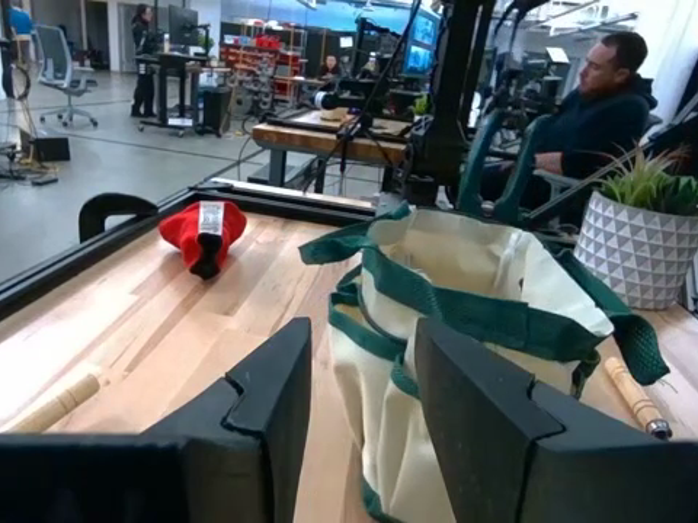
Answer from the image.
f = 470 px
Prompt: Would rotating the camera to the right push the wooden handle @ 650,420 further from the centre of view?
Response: no

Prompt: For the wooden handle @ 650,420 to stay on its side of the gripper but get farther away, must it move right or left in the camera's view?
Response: right

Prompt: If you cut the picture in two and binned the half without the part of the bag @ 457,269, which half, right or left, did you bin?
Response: left

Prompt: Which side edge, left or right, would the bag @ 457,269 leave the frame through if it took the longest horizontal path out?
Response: left

